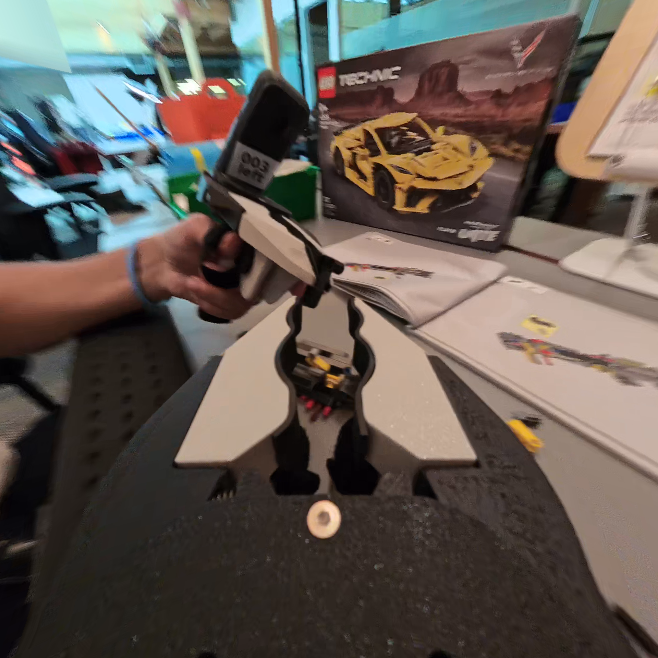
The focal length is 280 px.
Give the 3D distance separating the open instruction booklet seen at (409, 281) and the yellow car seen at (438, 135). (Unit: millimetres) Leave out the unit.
253

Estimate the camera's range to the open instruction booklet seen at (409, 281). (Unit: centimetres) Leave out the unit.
35.6

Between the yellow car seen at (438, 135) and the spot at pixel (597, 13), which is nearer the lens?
yellow car seen at (438, 135)

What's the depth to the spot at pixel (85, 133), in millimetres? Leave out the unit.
3593

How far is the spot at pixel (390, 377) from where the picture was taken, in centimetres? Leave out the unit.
8.6

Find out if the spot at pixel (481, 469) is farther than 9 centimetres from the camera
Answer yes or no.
No

